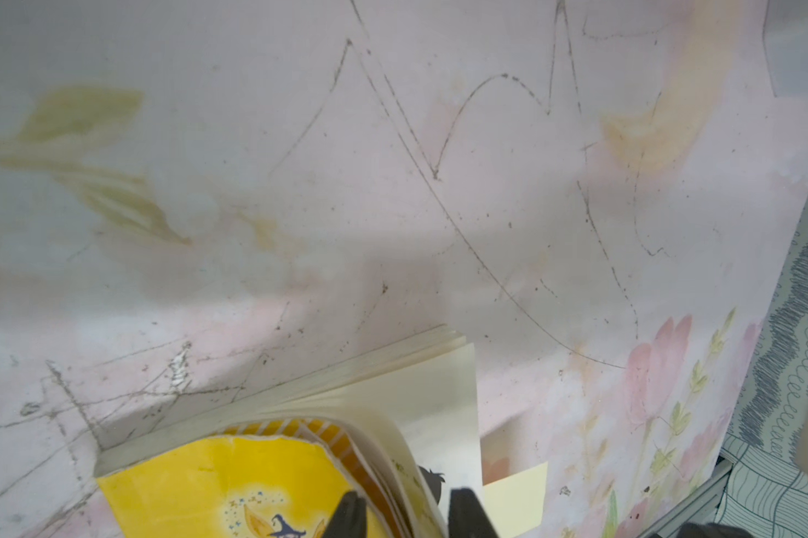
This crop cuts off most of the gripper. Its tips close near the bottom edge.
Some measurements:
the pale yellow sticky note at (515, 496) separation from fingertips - 7.6 inches
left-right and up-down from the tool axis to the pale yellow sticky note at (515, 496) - right: 2.9 inches, then down: 5.5 inches
